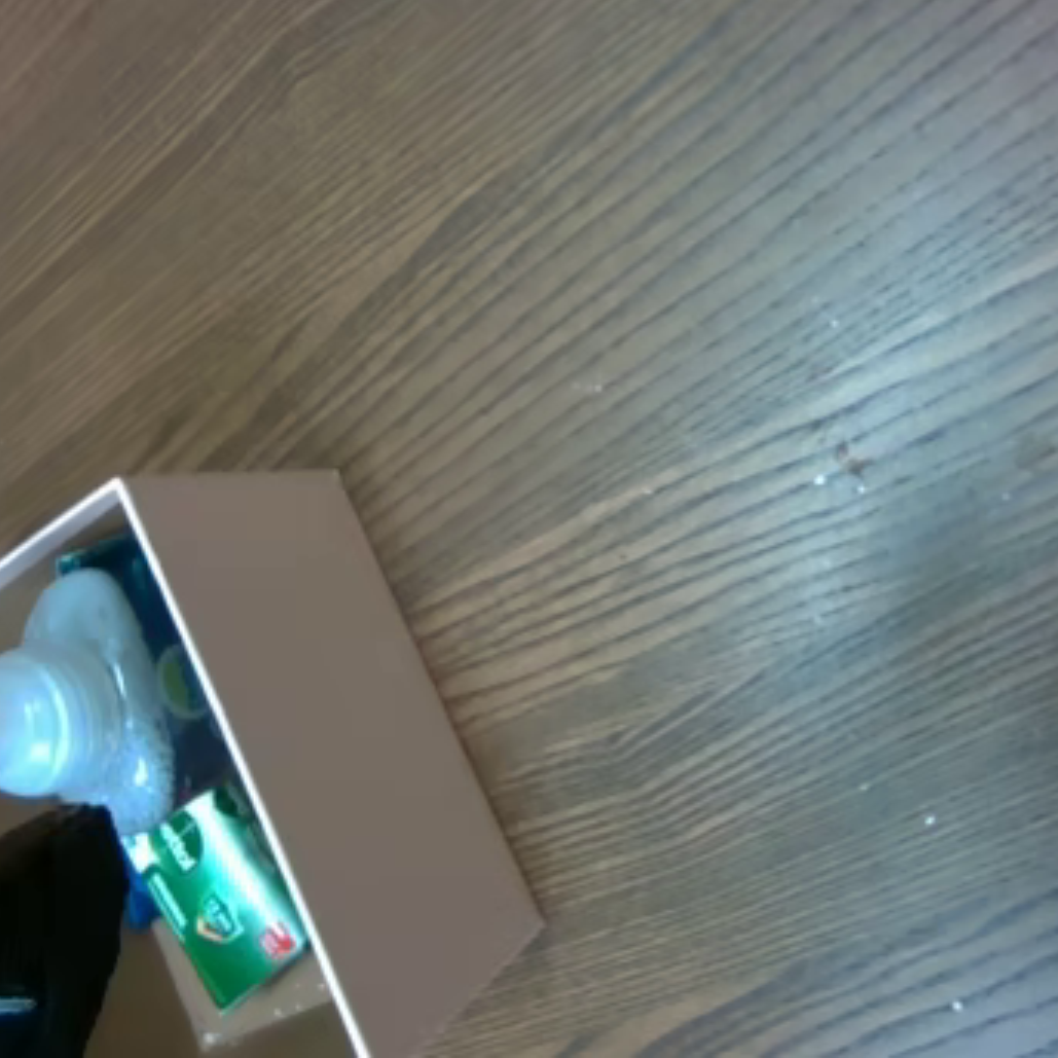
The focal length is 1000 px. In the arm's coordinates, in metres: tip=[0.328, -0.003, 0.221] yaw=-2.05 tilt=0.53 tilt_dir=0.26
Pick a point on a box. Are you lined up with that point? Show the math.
Box: at (402, 877)
Where the gripper would land: (866, 582)
Gap right in the picture ~ -0.129 m
Gap up in the picture ~ -0.091 m
Picture right, in the arm's axes = (cos(yaw), sin(yaw)) = (cos(-2.05), sin(-2.05)) = (-0.461, -0.887)
Picture up, in the arm's axes = (-sin(yaw), cos(yaw)) = (0.887, -0.461)
Move = gap right * picture right + gap up * picture up = -0.129 * (-0.461, -0.887) + (-0.091) * (0.887, -0.461) = (-0.021, 0.156) m
New position = tip + move = (0.328, -0.003) + (-0.021, 0.156) = (0.307, 0.153) m
Length of the move = sqrt((-0.021)**2 + 0.156**2) = 0.157 m
Lined up (within 0.02 m)? 0.157 >= 0.02, so no
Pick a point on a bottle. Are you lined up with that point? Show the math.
Bottle: at (47, 732)
Where the gripper would land: (866, 582)
Gap right in the picture ~ -0.206 m
Gap up in the picture ~ -0.039 m
Picture right, in the arm's axes = (cos(yaw), sin(yaw)) = (cos(-2.05), sin(-2.05)) = (-0.461, -0.887)
Picture up, in the arm's axes = (-sin(yaw), cos(yaw)) = (0.887, -0.461)
Move = gap right * picture right + gap up * picture up = -0.206 * (-0.461, -0.887) + (-0.039) * (0.887, -0.461) = (0.060, 0.201) m
New position = tip + move = (0.328, -0.003) + (0.060, 0.201) = (0.388, 0.198) m
Length of the move = sqrt(0.060**2 + 0.201**2) = 0.210 m
Lined up (within 0.02 m)? 0.210 >= 0.02, so no
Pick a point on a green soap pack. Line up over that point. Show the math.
Green soap pack: at (211, 877)
Where the gripper would land: (866, 582)
Gap right in the picture ~ -0.234 m
Gap up in the picture ~ -0.122 m
Picture right, in the arm's axes = (cos(yaw), sin(yaw)) = (cos(-2.05), sin(-2.05)) = (-0.461, -0.887)
Picture up, in the arm's axes = (-sin(yaw), cos(yaw)) = (0.887, -0.461)
Move = gap right * picture right + gap up * picture up = -0.234 * (-0.461, -0.887) + (-0.122) * (0.887, -0.461) = (0.000, 0.264) m
New position = tip + move = (0.328, -0.003) + (0.000, 0.264) = (0.328, 0.261) m
Length of the move = sqrt(0.000**2 + 0.264**2) = 0.264 m
Lined up before moving (within 0.02 m)? 0.264 >= 0.02, so no
